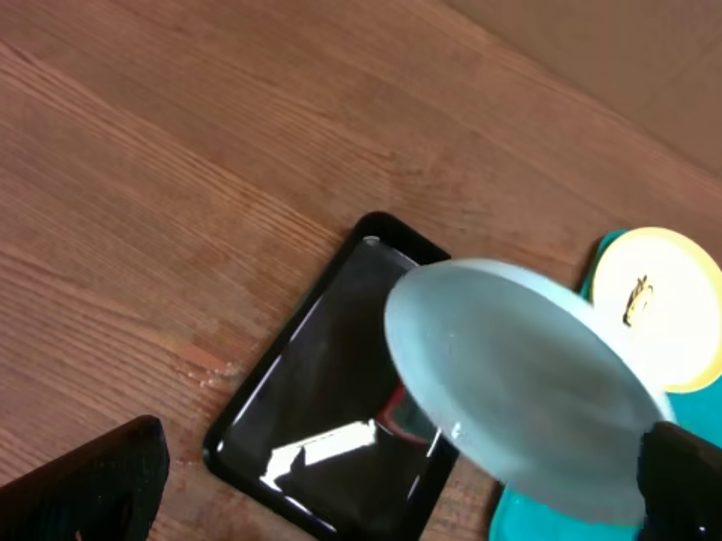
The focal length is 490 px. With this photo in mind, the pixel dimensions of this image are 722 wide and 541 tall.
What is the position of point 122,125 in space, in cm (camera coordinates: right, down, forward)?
(-22.9, -14.0, 49.3)

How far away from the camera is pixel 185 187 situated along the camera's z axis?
1.585 ft

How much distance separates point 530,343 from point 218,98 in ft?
1.387

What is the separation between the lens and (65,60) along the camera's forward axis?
0.505 meters

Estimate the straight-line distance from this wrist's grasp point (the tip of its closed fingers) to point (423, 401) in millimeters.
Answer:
249

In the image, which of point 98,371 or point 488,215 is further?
point 488,215

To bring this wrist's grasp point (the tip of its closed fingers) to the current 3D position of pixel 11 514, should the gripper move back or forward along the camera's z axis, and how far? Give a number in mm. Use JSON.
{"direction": "back", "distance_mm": 31}

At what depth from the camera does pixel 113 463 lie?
8.2 centimetres

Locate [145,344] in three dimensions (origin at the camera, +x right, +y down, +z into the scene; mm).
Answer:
(-181, 63, 429)

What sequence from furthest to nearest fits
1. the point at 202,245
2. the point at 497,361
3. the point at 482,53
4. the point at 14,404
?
the point at 482,53, the point at 202,245, the point at 14,404, the point at 497,361

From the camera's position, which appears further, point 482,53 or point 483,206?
point 482,53

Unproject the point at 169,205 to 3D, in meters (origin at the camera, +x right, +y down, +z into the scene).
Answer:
(-0.178, -0.061, 0.474)

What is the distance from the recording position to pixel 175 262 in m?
0.457

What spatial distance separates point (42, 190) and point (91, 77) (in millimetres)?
129

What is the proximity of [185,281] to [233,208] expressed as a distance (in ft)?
0.278

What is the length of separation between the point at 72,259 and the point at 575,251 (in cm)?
50.5

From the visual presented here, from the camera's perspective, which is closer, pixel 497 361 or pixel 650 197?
pixel 497 361

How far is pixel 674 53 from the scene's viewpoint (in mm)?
540

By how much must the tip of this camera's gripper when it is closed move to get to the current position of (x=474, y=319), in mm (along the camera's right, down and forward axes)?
(55, -7, 171)

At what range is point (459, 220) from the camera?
0.530 metres

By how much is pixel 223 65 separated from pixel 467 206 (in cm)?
30.5

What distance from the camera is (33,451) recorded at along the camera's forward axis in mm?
389

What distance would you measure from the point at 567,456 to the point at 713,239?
48.7 centimetres

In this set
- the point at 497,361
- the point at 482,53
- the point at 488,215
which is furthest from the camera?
the point at 482,53

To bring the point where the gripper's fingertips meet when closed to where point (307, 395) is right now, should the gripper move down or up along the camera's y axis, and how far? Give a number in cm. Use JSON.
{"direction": "down", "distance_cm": 7.7}

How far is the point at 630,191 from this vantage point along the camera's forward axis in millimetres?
592

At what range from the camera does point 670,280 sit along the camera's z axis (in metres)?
0.540
